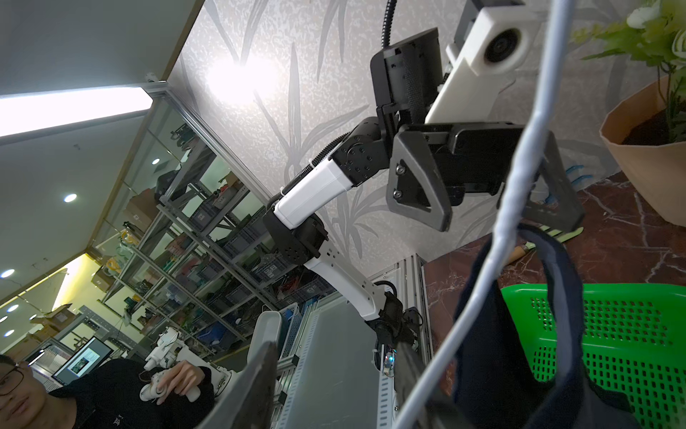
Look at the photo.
Camera distance of the spot at pixel (614,120) (cm)? 42.4
Camera distance of the spot at pixel (575,122) (cm)? 57.4
Camera distance of the spot at pixel (437,66) (cm)? 23.7
Camera distance of the spot at pixel (361,351) (cm)? 70.3
Camera distance of the spot at pixel (250,390) (cm)? 6.8
Camera distance of the spot at pixel (455,90) (cm)? 18.8
Estimate the real-world distance between the spot at pixel (614,120) and the spot at pixel (455,90). [cm] 46.6
